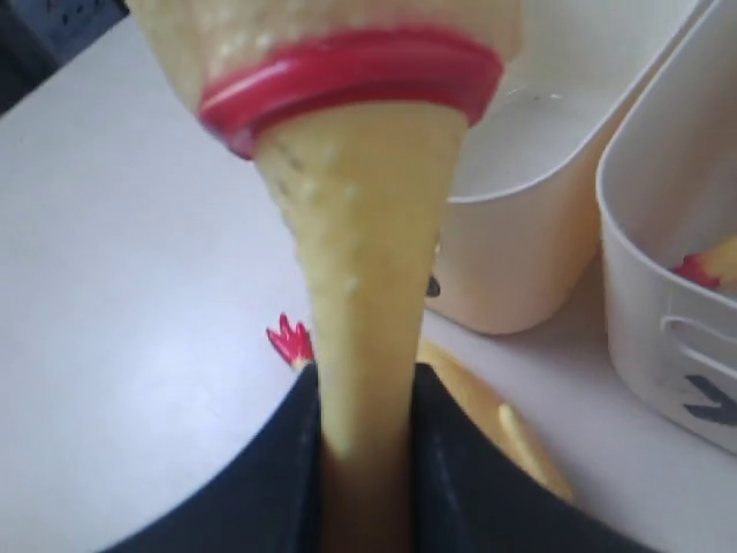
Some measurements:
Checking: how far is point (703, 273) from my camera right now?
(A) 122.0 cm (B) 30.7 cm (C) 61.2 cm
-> B
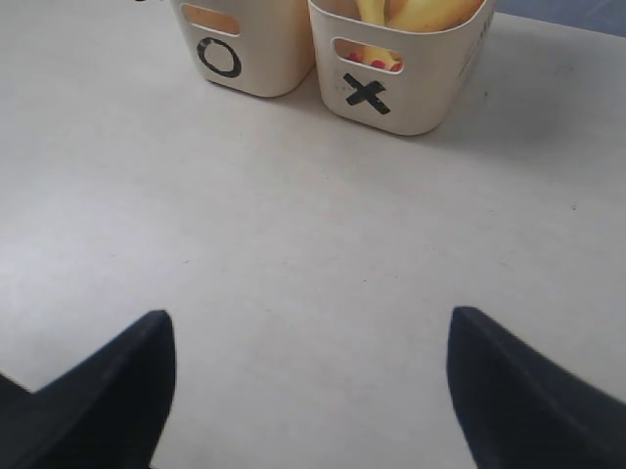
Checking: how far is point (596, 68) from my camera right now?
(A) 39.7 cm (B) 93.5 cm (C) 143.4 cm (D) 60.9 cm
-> D
